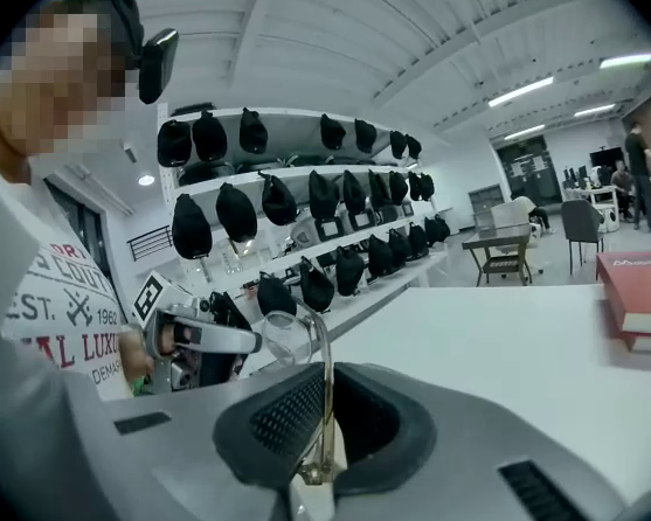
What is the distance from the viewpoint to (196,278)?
587mm

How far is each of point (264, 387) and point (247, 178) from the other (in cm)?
84.2

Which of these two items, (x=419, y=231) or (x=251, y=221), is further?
(x=419, y=231)

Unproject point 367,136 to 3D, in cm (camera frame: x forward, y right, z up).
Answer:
(106.1, 27.8, 85.7)

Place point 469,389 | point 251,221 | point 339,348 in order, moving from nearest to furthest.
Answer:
point 469,389, point 339,348, point 251,221

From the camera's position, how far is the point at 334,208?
88.3 cm

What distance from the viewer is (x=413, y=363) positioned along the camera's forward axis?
0.269 meters

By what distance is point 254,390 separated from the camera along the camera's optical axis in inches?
2.57

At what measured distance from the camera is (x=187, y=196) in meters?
0.535

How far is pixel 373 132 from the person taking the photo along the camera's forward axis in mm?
1061

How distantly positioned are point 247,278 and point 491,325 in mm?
780

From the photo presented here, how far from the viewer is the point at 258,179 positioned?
2.439ft

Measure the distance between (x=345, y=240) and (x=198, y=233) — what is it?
677mm

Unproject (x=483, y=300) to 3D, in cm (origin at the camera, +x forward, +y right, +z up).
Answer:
(34.8, 40.2, -9.7)

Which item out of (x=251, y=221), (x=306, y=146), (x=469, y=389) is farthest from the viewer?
(x=306, y=146)

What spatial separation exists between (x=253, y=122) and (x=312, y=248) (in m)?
0.671

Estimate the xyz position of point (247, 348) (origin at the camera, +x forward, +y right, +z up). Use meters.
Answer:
(0.174, -0.088, -0.097)

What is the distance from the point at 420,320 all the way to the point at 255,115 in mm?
1089

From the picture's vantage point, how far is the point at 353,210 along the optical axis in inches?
39.86

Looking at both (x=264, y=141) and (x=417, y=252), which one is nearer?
(x=264, y=141)

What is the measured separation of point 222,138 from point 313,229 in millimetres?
652

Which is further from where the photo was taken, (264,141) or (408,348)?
(264,141)

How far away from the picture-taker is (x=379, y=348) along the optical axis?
0.353 metres
